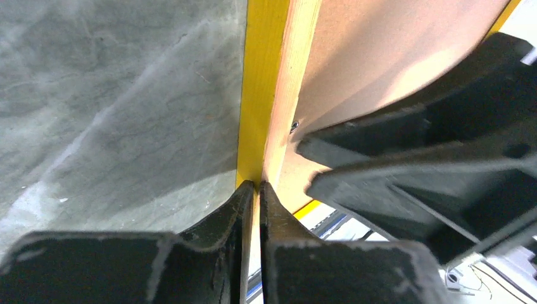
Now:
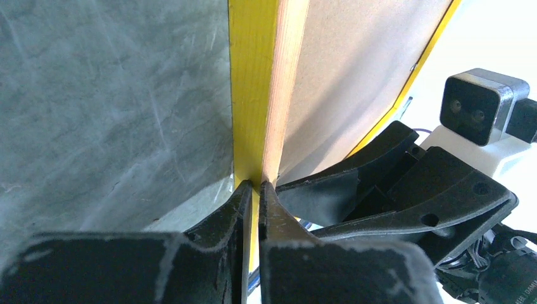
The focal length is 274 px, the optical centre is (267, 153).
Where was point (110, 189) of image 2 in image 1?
[176, 38]
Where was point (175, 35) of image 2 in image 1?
out of view
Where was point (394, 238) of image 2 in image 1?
[460, 191]
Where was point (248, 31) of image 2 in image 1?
out of view
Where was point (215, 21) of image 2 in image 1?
out of view
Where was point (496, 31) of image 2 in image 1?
out of view
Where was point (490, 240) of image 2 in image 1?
out of view
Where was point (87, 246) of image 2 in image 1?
on the gripper
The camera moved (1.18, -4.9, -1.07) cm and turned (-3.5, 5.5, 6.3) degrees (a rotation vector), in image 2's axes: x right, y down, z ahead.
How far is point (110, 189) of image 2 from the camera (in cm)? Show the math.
Match in image 1: (176, 38)
Lens distortion: small
Corrected for the turn = (176, 38) rotated by (3.5, -5.5, -6.3) degrees = (129, 26)
Shift in y = 26 - 189 = -163 px
Pixels from centre = 26 - 153 = -127 px
Depth = (focal length * move down - pixels from centre * move ahead) / shift = (274 * (-4.9) - (-127) * (-1.07)) / (-163) = (-1342.6 - 135.89) / (-163) = -1478.49 / (-163) = 9.1 cm
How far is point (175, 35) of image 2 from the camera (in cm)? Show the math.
Match in image 1: out of view, so can't triangulate
Depth by eye: about 7.6 cm
